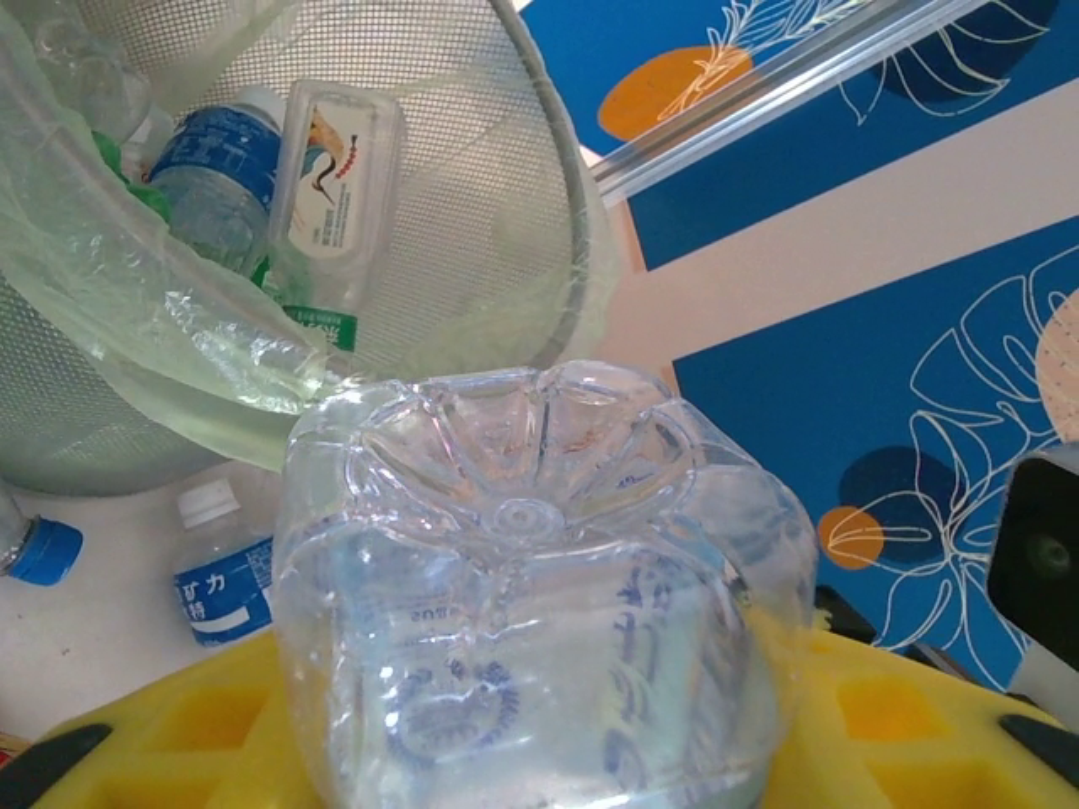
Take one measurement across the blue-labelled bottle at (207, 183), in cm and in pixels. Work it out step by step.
Actual size ≈ 5.6 cm
Opposite edges: (151, 175), (271, 193)
Apparent size = sqrt((271 - 151)^2 + (193 - 175)^2) = 121 px
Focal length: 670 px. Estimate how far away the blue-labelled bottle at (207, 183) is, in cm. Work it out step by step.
Distance from the camera = focal length * actual size / apparent size = 670 * 5.6 / 121 = 31.0 cm
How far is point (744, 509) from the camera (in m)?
0.071
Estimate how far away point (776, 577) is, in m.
0.068
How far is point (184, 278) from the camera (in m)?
0.153
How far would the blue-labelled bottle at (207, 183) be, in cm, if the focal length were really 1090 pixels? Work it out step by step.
Distance from the camera = focal length * actual size / apparent size = 1090 * 5.6 / 121 = 50.4 cm
